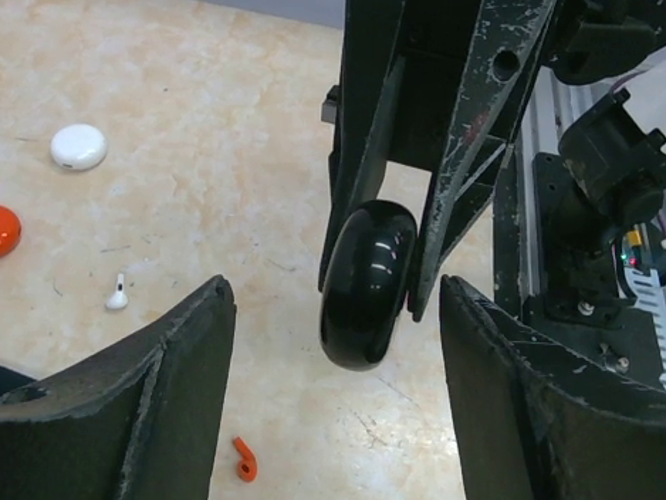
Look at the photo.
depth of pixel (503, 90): 16.1 cm.
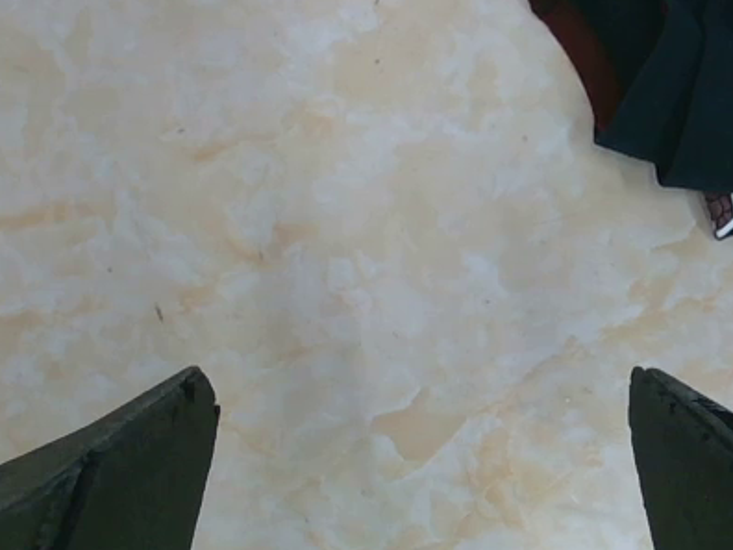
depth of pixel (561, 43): 34.6 cm.
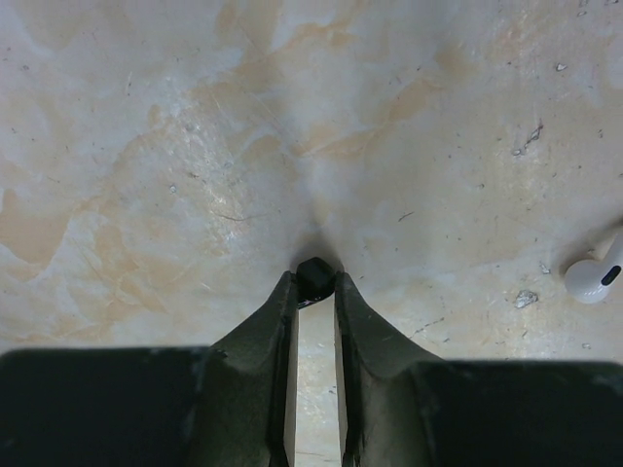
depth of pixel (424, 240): 14.0 cm.
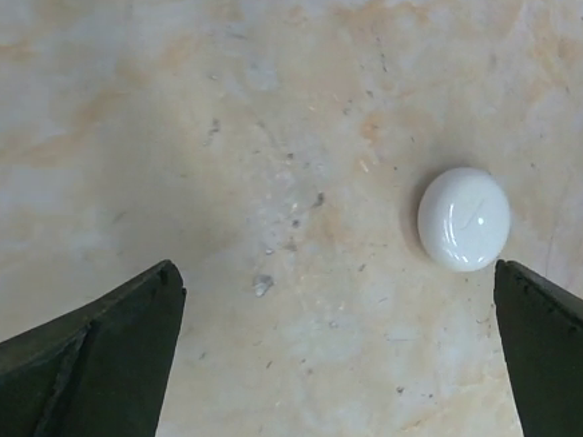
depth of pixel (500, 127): 26.3 cm.
